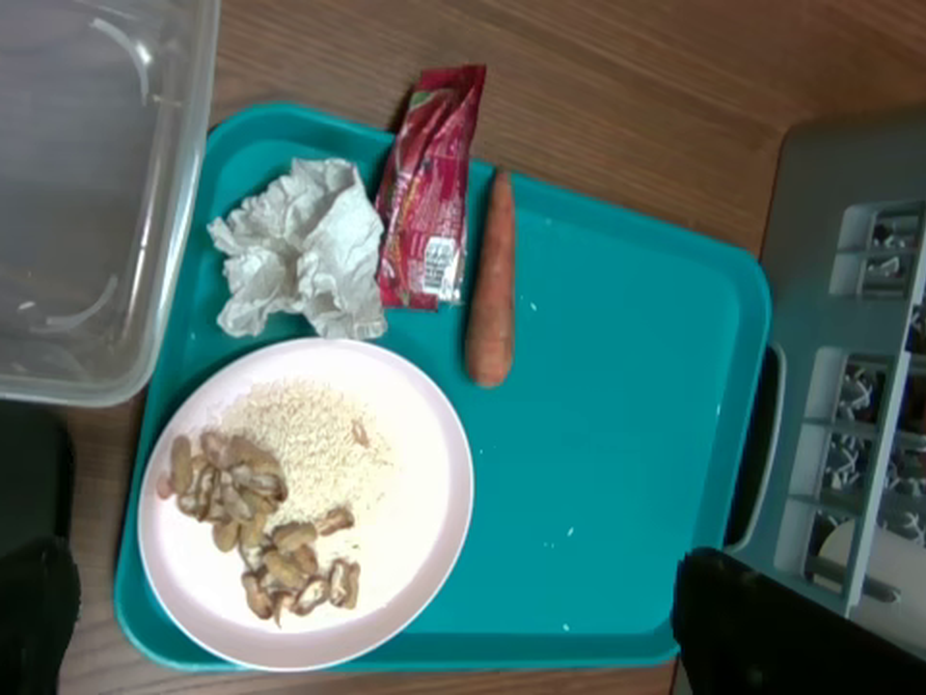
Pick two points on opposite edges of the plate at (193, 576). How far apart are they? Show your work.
Physical size ≈ 18.6 cm
Opposite edges: (139, 504), (471, 504)
Apparent size = 471 - 139 = 332 px
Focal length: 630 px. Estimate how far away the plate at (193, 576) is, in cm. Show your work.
Distance = focal length × physical size / apparent size = 630 × 18.6 / 332 = 35.3 cm
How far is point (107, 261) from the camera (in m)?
0.310
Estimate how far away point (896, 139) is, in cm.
39.8
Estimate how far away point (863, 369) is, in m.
0.399
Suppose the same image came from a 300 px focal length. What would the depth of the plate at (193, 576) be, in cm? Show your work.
Distance = focal length × physical size / apparent size = 300 × 18.6 / 332 = 16.8 cm
